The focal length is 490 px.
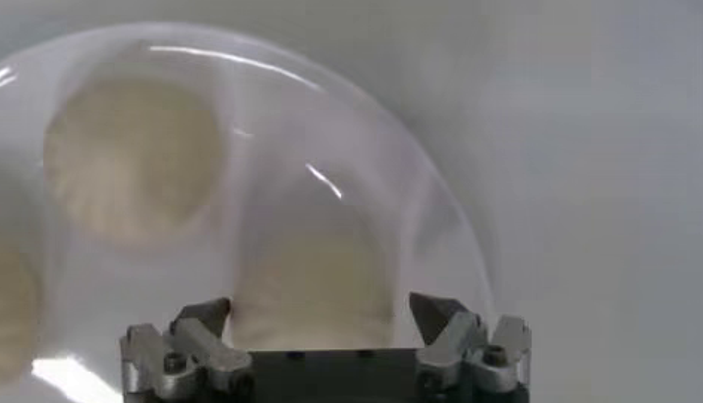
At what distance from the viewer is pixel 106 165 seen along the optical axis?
23.4 centimetres

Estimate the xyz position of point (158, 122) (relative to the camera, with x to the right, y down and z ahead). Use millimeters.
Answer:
(-97, -40, 239)

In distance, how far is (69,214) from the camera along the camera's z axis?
0.761 feet

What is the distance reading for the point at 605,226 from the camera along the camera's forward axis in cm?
29.0

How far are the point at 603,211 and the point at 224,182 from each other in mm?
213

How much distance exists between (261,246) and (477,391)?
0.444 feet

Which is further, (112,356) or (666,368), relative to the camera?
(666,368)

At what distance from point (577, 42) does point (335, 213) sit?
0.593 feet

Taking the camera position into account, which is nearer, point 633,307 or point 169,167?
point 169,167

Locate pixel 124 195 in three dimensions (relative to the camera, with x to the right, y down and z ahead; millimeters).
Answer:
(-114, -3, 237)

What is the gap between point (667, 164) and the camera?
0.302 metres

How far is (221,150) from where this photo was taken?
247 mm

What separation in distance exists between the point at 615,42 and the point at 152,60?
26.7cm

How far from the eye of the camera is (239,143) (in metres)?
0.249

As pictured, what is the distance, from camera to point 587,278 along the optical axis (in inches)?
11.18

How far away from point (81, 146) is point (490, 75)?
0.741ft

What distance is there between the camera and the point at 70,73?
0.224 meters

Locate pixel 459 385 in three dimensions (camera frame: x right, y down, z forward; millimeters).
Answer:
(32, 55, 149)

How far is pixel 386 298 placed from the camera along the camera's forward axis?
0.267 metres

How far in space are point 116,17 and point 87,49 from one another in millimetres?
43

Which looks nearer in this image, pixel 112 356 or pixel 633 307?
pixel 112 356
